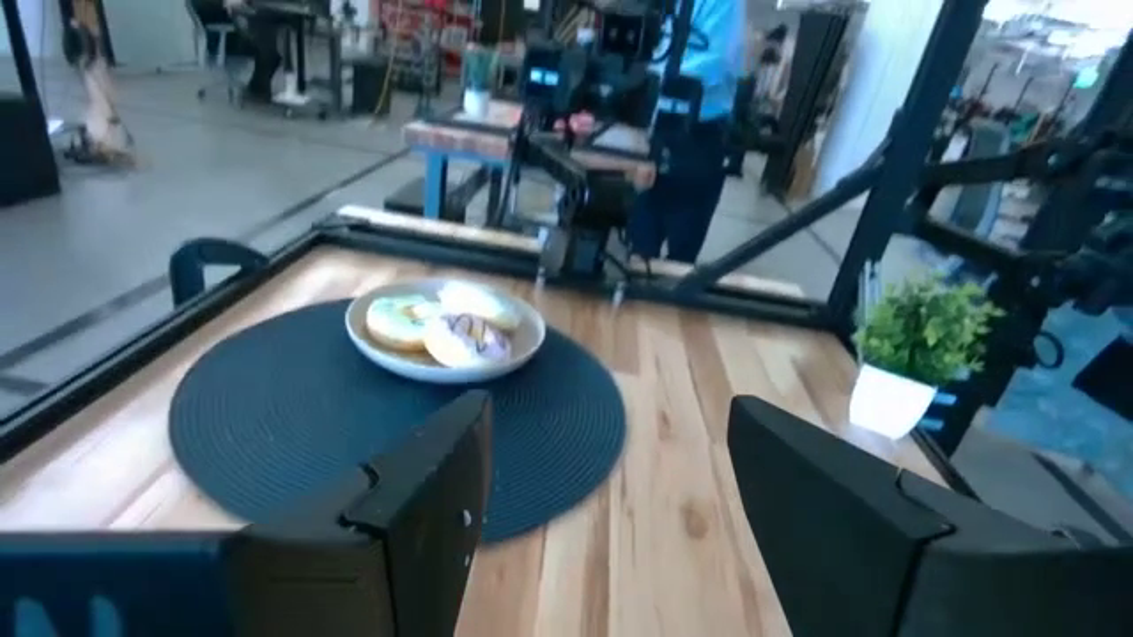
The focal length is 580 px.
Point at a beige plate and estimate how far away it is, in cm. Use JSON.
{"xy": [415, 365], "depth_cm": 50.9}
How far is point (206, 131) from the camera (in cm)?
459.6
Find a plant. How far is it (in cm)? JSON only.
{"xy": [917, 337], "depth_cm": 54.6}
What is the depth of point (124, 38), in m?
5.194
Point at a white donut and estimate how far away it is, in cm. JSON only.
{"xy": [399, 315], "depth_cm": 57.4}
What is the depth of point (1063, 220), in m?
0.777
